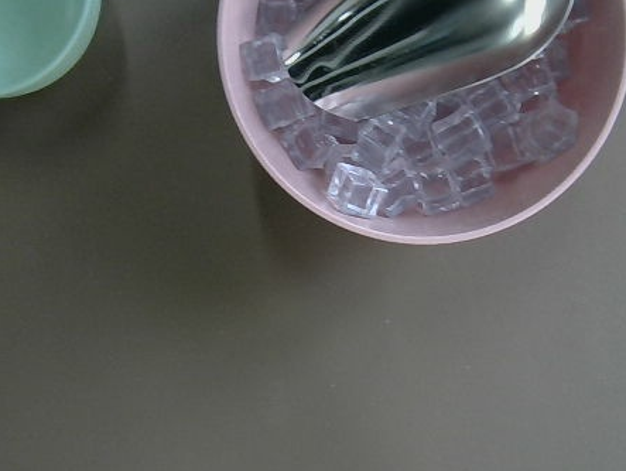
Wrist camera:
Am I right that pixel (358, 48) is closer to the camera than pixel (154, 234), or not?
Yep.

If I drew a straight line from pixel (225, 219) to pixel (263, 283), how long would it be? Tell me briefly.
0.047 metres

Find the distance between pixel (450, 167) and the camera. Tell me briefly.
Approximately 0.357 metres.

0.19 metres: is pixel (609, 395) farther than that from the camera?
Yep.

